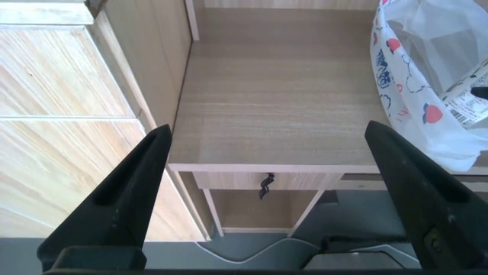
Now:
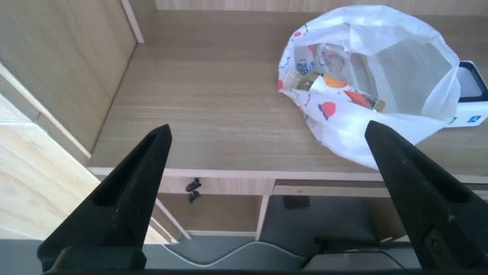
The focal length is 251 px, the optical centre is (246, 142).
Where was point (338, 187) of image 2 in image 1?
hidden
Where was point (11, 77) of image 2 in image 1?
[129, 73]
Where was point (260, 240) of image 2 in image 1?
[292, 236]
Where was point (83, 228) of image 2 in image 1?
on the gripper
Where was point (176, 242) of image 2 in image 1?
[209, 240]
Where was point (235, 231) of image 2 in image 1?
[270, 227]
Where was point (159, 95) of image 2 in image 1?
[225, 92]
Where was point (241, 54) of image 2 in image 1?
[297, 51]
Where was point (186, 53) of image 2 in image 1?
[242, 50]
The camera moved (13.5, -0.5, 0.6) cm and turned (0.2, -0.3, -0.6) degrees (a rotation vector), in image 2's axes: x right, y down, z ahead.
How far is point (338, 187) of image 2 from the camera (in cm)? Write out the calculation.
Match in image 1: hidden, so can't triangulate
Depth: about 50.1 cm
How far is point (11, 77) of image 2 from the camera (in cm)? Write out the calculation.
Match in image 1: (129, 73)
Lens distortion: too large to triangulate
Depth: about 27.7 cm
